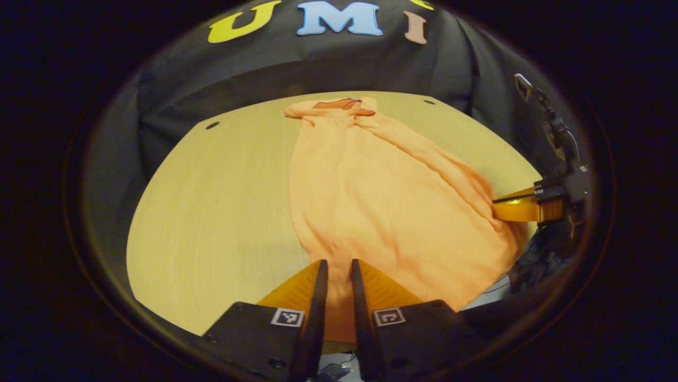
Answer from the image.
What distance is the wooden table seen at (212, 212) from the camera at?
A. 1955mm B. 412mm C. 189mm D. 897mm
C
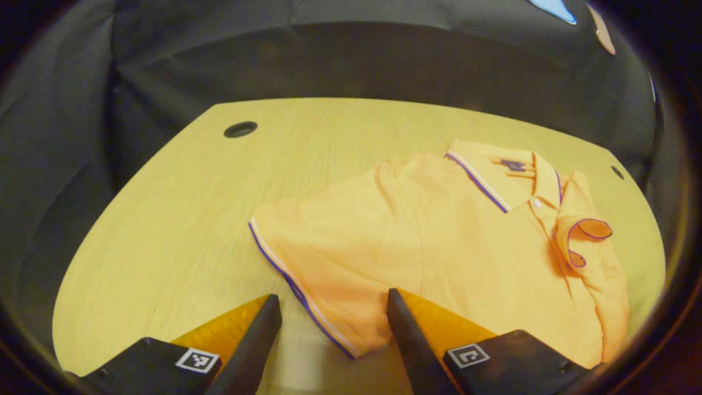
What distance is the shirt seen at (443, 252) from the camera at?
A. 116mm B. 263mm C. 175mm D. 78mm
C
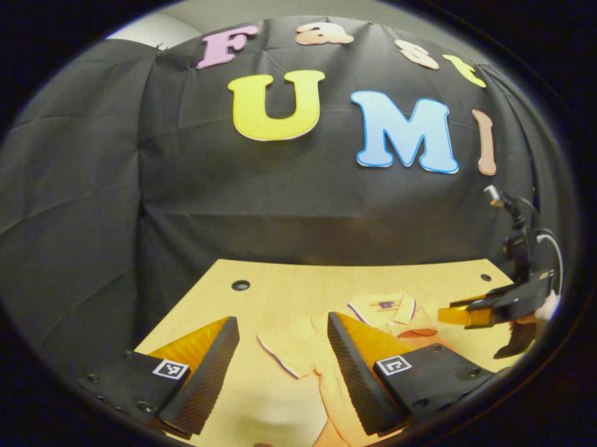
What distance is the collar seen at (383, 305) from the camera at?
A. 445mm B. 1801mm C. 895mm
A
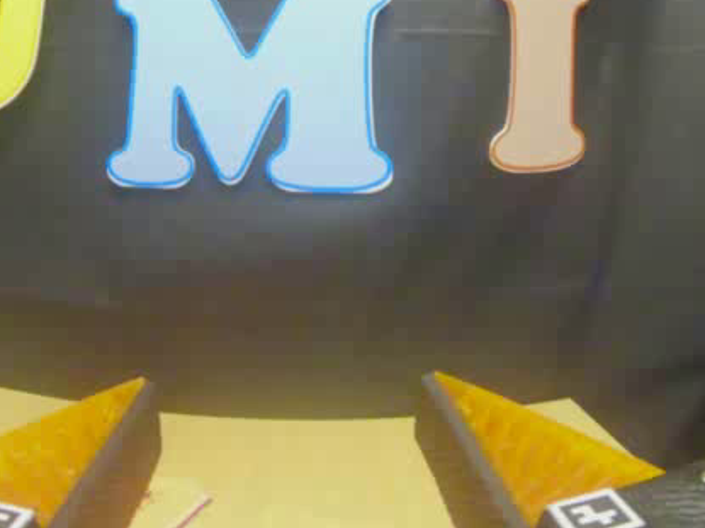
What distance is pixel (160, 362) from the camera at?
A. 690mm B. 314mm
A
